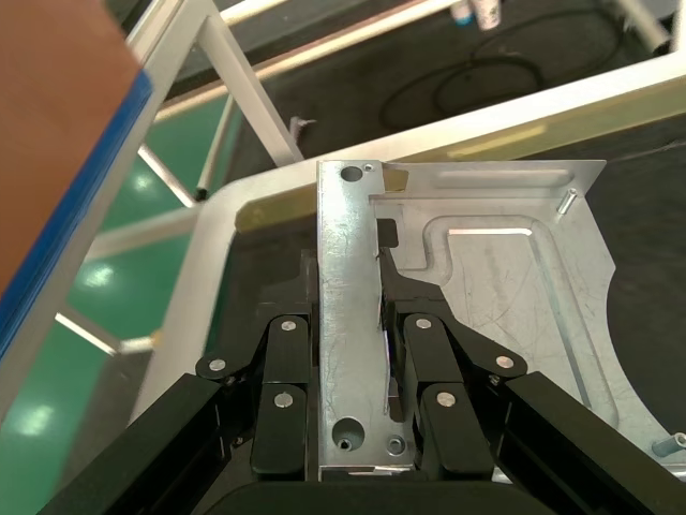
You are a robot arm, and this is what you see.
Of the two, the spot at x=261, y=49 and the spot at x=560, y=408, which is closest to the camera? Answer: the spot at x=560, y=408
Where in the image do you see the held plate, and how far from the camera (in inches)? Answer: x=507, y=290, 7.4 inches
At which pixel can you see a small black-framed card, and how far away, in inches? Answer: I can't see the small black-framed card here.
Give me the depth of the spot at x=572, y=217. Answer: 8.2 inches
